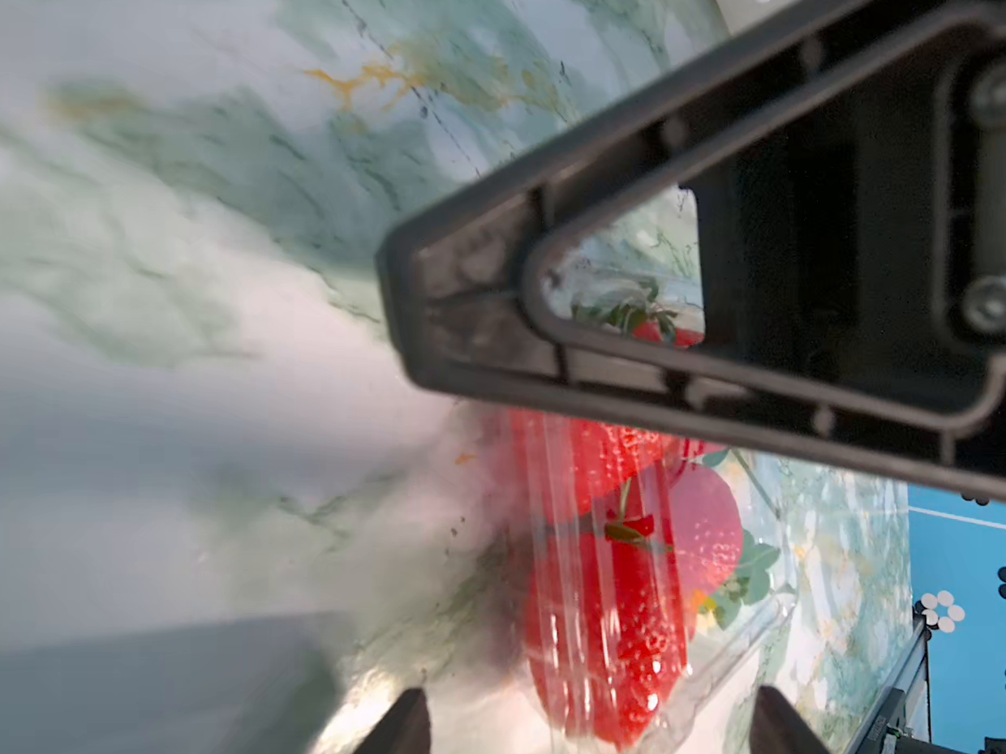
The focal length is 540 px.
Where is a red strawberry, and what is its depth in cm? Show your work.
Location: (605, 628)
Edge pixels: (526, 641), (686, 641)
Size in the image = 686 - 526 = 160 px
Actual size ≈ 3.8 cm
Depth = focal length · actual size / size in the image = 540 · 3.8 / 160 = 12.8 cm
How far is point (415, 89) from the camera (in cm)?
11.9
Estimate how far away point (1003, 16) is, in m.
0.054
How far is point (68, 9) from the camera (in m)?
0.075
